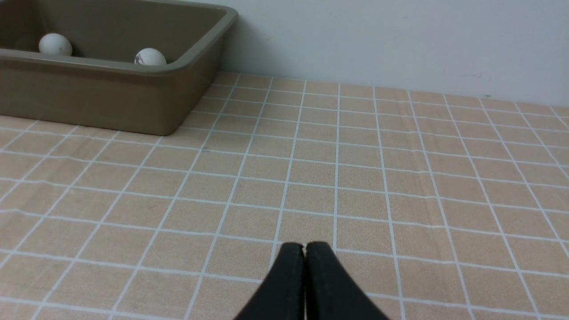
Find the depth of the box at (111, 95).
About 15.8 inches.

Find the depth of the spot at (241, 106).
About 20.1 inches.

Find the depth of the spot at (146, 250).
About 12.3 inches.

Find the depth of the spot at (173, 128).
About 17.3 inches.

